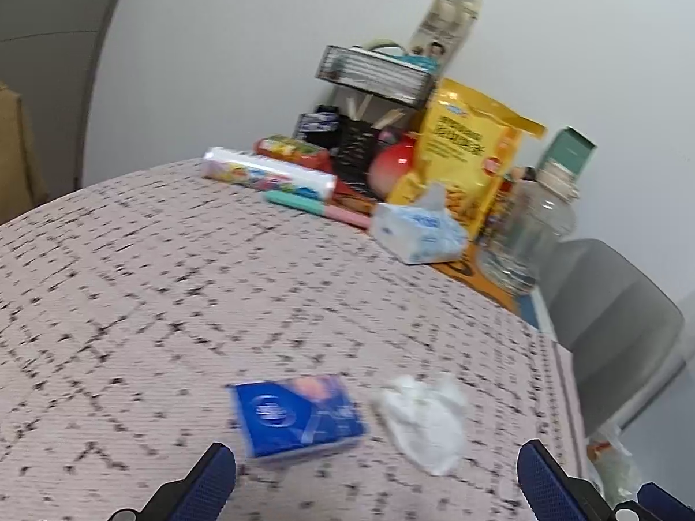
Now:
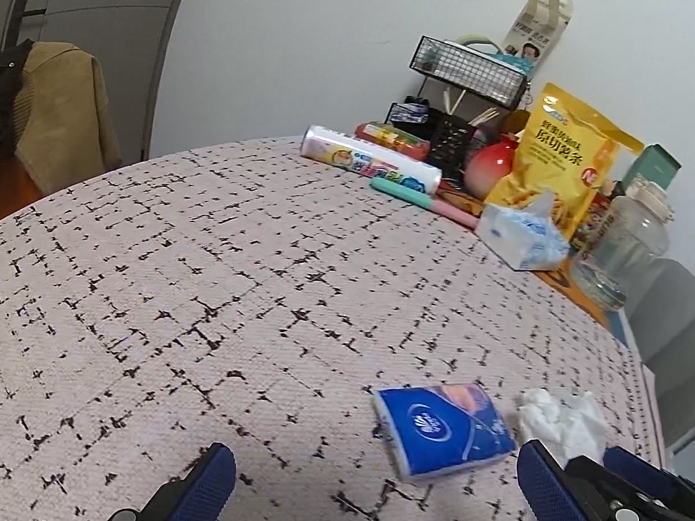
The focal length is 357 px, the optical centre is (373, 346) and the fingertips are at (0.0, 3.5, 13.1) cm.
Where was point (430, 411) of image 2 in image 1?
[278, 401]
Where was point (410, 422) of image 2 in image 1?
[252, 411]
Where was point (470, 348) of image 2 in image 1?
[341, 343]
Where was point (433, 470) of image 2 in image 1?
[276, 453]
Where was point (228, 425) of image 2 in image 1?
[109, 423]
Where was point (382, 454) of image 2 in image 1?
[236, 442]
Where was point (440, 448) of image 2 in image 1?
[281, 433]
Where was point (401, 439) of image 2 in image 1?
[248, 427]
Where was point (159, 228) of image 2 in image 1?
[66, 261]
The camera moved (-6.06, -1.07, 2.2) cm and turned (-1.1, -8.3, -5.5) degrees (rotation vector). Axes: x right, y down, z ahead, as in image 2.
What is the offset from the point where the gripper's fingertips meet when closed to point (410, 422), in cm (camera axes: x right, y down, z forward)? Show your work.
Same point in image 1: (252, 411)
Lens distortion: small
Without the rotation = (252, 411) rotated by (1.1, 8.3, 5.5) degrees = (302, 393)
Parallax in x = 302 − 410 = -108 px
Pixels from centre = 302 − 373 = -71 px
Depth = (focal length × move right − pixels from centre × move ahead) / parallax = (357 × (-6.06) − (-71) × 2.2) / (-108) = (-2163.42 − (-156.2)) / (-108) = -2007.22 / (-108) = 18.6 cm
Right of the camera = (x − centre x) × depth / focal length = (410 − 373) × 18.6 / 357 = 1.9 cm
Down from the camera = (y − centre y) × depth / focal length = (422 − 346) × 18.6 / 357 = 4.0 cm
From the fingertips = (right, down, depth) − fingertips = (1.9, 4.0, 18.6) − (0.0, 3.5, 13.1) = (1.9, 0.5, 5.5) cm
Would closing now pinch that exact spot? no
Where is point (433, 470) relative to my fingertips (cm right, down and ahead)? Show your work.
Same point in image 1: (276, 453)
Lens distortion: too large to triangulate
Depth by eye ≈ 16.5 cm
Right of the camera ≈ 2.9 cm
Down from the camera ≈ 6.1 cm
From the fingertips = (right, down, depth) − fingertips = (2.9, 6.1, 16.5) − (0.0, 3.5, 13.1) = (2.9, 2.6, 3.4) cm
Would closing now pinch that exact spot? no
